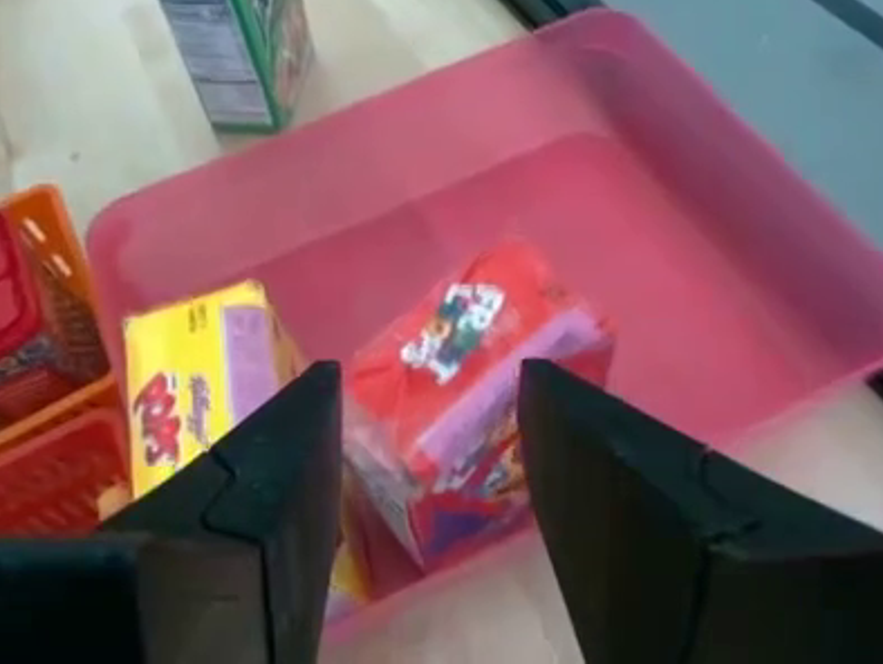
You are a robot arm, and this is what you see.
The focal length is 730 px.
1. Pushing the pink plastic tray seen at x=758, y=241 from its right side in the image, would it travel toward the middle or the edge of the photo?
Options: the edge | the middle
the middle
2. Suppose the picture is shown in a mirror. Does the pink plastic tray seen at x=758, y=241 then appear on the right?
Options: yes | no
no
